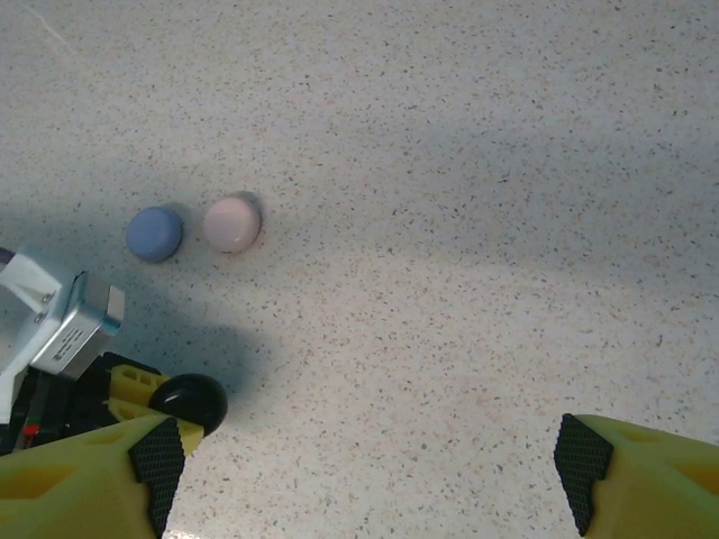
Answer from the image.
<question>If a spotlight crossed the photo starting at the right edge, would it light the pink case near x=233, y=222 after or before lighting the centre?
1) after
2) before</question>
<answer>1) after</answer>
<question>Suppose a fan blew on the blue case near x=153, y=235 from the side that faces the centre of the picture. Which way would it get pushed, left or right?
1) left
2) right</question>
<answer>1) left</answer>
